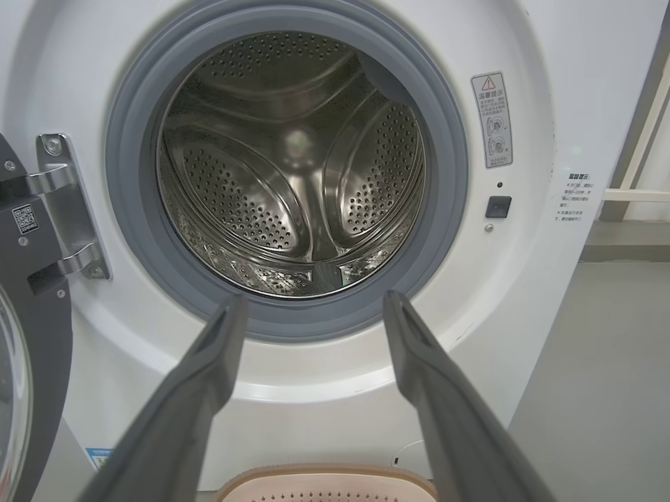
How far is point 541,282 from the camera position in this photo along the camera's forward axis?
343mm

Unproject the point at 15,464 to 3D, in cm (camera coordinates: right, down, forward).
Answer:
(-21.6, 14.4, 20.4)

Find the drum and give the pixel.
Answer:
(290, 173)

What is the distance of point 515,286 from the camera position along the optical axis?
13.71 inches

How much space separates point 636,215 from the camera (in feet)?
4.272

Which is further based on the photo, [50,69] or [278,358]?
[278,358]

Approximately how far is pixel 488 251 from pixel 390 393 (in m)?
0.208

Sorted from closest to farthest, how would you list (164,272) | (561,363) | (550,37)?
(550,37) → (164,272) → (561,363)

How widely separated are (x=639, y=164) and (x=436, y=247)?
1365mm

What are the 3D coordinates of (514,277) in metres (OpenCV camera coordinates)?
(0.180, 0.026, 0.339)

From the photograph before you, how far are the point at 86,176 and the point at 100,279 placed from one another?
0.105 metres

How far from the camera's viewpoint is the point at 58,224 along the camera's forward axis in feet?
0.961

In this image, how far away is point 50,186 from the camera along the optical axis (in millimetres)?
271

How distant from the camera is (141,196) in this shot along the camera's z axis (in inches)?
12.16

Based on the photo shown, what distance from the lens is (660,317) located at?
3.467 feet

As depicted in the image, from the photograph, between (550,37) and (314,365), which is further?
(314,365)

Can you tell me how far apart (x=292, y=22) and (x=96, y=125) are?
18.4cm

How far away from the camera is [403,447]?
0.463m
